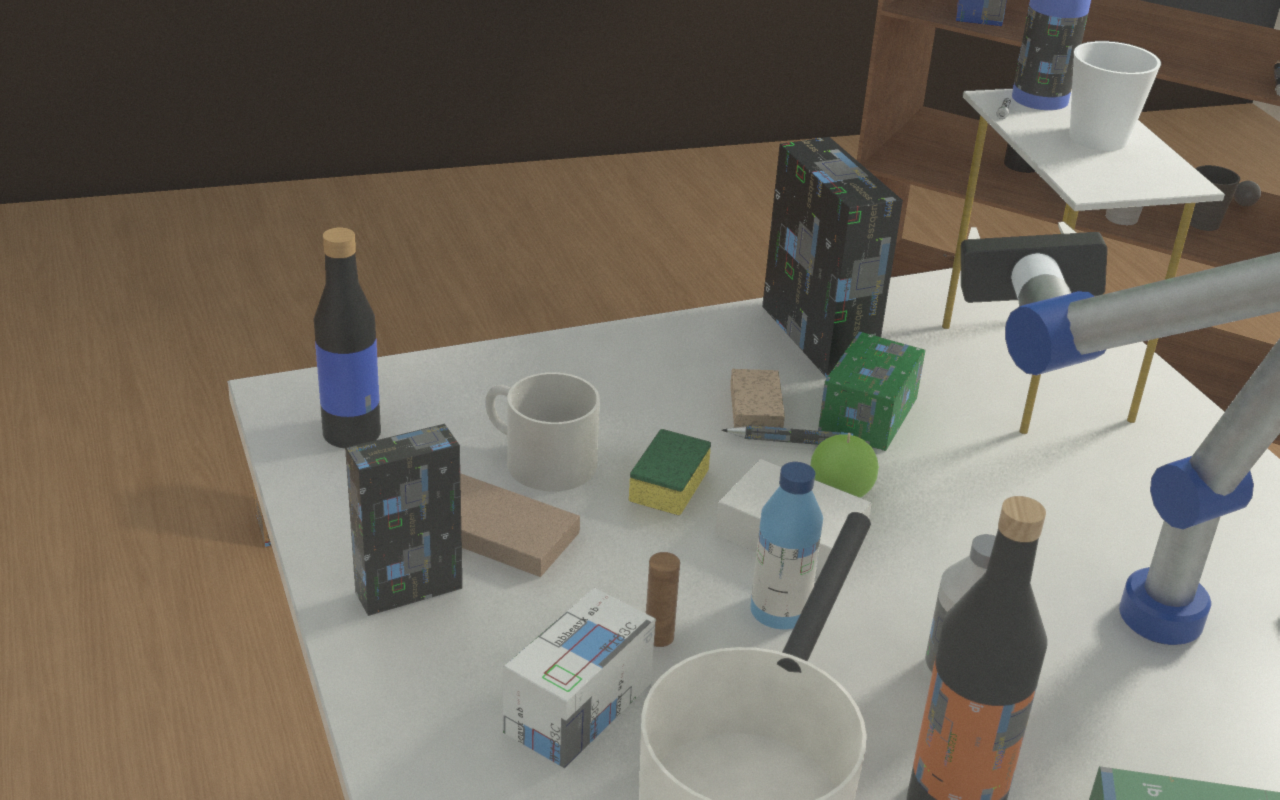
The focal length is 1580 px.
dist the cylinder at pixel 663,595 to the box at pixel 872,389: 1.3 ft.
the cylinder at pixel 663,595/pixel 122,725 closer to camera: The cylinder at pixel 663,595.
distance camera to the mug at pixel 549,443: 5.0 ft.
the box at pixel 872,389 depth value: 5.4 ft.
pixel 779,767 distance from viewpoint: 4.2 ft.
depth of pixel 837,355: 5.7 ft.
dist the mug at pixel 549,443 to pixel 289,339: 6.6 ft.
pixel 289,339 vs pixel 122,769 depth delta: 3.4 ft.
